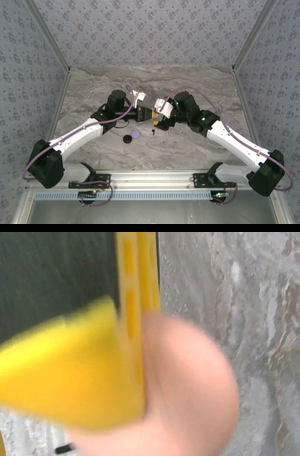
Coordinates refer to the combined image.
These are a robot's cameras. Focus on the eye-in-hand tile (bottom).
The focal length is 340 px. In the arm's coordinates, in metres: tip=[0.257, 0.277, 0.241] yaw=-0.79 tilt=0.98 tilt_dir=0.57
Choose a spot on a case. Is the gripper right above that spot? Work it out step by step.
Case: at (175, 403)
Where the gripper would land: (154, 436)
Gap right in the picture ≈ 0.001 m
Gap up in the picture ≈ 0.005 m
Picture right, in the arm's axes = (cos(yaw), sin(yaw)) = (cos(-0.79), sin(-0.79)) = (0.704, -0.710)
Picture up, in the arm's axes = (-sin(yaw), cos(yaw)) = (0.710, 0.704)
Move = gap right × picture right + gap up × picture up = 0.001 × (0.704, -0.710) + 0.005 × (0.710, 0.704) = (0.004, 0.003) m
New position = tip + move = (0.257, 0.277) + (0.004, 0.003) = (0.261, 0.280) m
Length of the move = √(0.004² + 0.003²) = 0.005 m
Lined up (within 0.02 m)? 0.005 < 0.02, so yes
